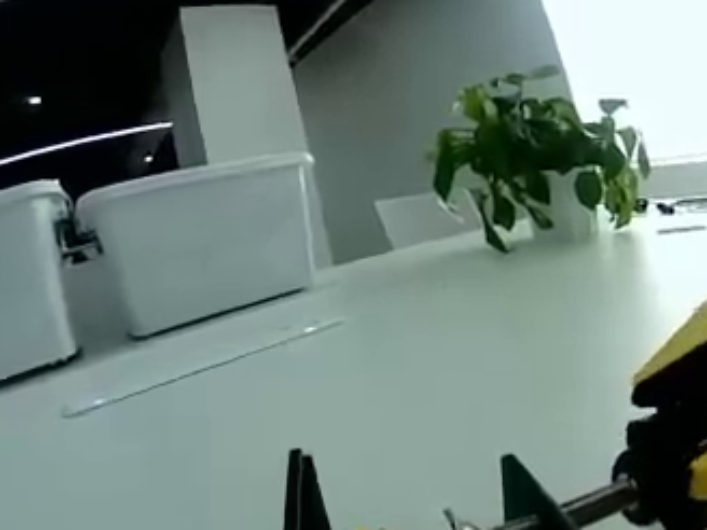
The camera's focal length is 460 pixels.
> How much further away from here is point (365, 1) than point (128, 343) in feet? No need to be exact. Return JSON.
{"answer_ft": 8}
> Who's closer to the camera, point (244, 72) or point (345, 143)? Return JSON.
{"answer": "point (244, 72)"}
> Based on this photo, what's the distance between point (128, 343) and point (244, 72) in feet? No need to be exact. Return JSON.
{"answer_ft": 8}
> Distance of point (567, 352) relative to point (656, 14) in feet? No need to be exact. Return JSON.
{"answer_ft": 7}
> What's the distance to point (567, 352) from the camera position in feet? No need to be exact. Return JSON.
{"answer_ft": 1}
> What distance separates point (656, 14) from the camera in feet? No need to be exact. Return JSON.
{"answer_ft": 5}
